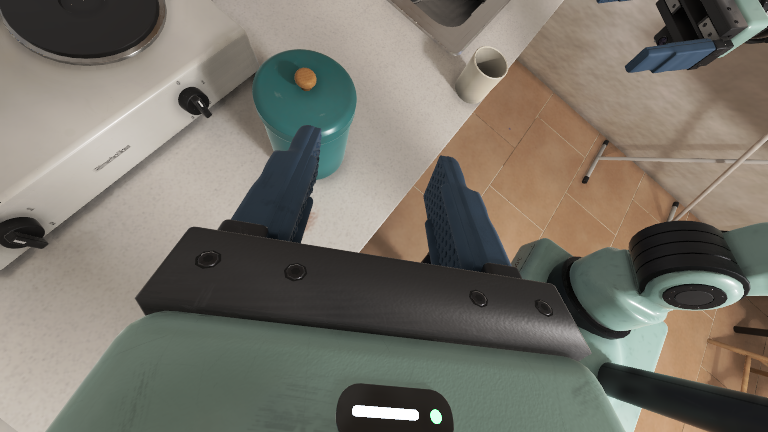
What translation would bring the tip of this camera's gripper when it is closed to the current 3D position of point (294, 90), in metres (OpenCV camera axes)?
(-0.089, -0.103, 0.139)

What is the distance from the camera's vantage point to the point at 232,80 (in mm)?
404

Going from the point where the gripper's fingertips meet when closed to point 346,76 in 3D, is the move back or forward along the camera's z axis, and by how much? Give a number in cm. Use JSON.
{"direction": "forward", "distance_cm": 16.2}

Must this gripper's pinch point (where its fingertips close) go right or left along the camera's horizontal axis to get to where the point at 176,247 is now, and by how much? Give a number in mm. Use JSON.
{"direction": "left", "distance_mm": 40}

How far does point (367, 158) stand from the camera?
452mm

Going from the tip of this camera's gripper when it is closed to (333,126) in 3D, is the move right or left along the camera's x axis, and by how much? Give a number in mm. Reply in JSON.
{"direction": "left", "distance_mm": 50}

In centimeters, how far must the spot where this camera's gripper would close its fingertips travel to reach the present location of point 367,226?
28.1

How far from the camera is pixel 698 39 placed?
305 millimetres

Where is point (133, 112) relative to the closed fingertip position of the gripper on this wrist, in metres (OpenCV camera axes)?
(-0.287, -0.092, 0.172)

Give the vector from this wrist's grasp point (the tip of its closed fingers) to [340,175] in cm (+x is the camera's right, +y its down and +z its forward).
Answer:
(-6.4, -3.6, 28.5)

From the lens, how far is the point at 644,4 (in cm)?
128.7

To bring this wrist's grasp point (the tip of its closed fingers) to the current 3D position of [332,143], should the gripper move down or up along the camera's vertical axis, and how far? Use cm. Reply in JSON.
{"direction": "up", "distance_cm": 5.7}

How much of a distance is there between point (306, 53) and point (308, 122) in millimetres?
84

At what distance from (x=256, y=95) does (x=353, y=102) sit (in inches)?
3.93

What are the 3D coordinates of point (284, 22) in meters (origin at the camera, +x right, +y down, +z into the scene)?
(-0.169, -0.328, 0.472)

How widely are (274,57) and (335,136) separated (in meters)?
0.104

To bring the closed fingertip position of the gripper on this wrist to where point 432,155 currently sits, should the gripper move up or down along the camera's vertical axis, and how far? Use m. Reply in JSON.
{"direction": "up", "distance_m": 0.076}

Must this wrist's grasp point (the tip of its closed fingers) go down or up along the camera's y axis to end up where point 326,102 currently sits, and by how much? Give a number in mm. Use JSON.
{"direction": "up", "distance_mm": 93}

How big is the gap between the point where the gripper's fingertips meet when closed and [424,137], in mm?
358

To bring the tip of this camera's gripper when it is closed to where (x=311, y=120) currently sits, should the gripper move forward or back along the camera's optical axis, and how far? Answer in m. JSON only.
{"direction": "forward", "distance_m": 0.139}
